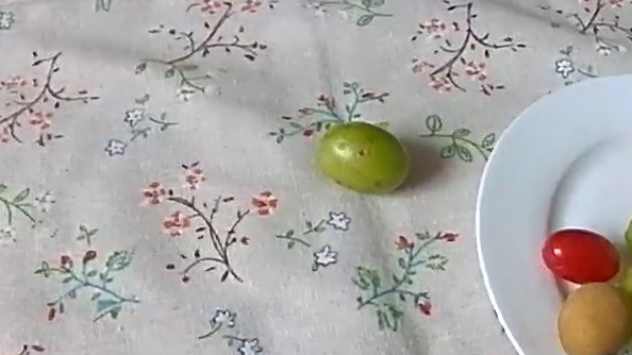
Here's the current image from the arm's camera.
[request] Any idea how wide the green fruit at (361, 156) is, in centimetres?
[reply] 3.7 cm.
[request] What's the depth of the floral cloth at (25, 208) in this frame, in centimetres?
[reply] 30.3 cm.
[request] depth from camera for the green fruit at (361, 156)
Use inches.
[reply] 12.2 in.
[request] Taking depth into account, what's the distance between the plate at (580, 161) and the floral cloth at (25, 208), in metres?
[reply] 0.236 m.
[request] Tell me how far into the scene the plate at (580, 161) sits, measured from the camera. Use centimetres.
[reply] 33.8 cm.
